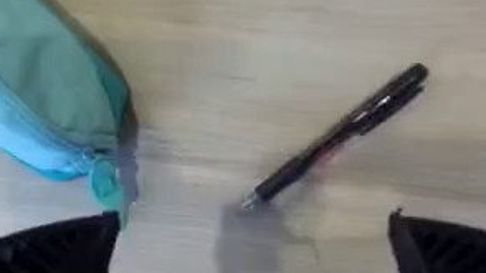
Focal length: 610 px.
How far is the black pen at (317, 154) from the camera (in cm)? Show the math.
Physical size ≈ 14.0 cm
Edges: (246, 209), (427, 70)
Size in pixels = √((427 − 246)² + (209 − 70)²) = 228 px
Distance = focal length × physical size / size in pixels = 610 × 14.0 / 228 = 37.5 cm
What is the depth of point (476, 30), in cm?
37.0
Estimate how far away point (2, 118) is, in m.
0.311
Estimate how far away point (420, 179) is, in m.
0.373
